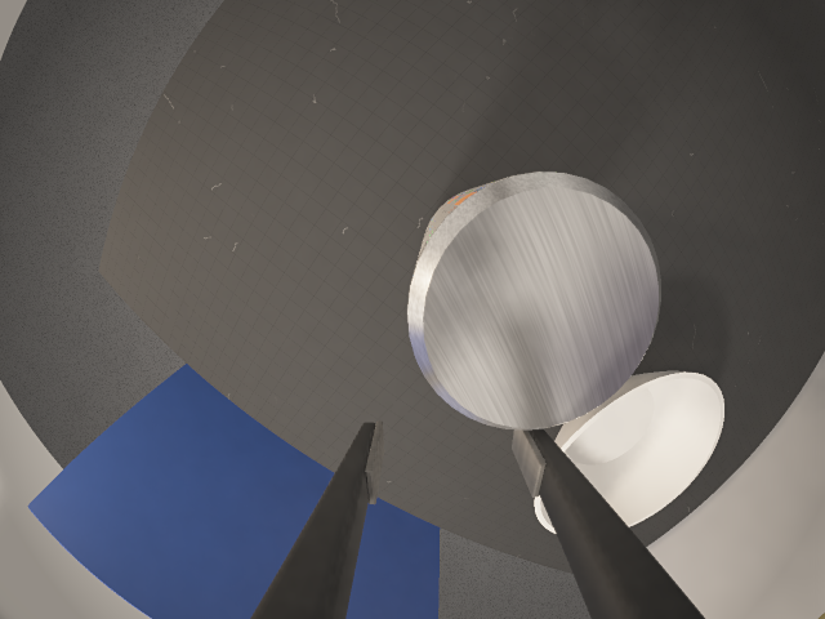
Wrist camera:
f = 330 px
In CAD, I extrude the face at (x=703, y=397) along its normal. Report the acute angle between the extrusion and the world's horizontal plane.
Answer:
approximately 28°
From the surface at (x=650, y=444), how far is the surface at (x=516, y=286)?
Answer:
approximately 0.244 m
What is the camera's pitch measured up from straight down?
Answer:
approximately 19°
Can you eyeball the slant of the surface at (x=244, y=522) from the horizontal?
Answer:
approximately 90°
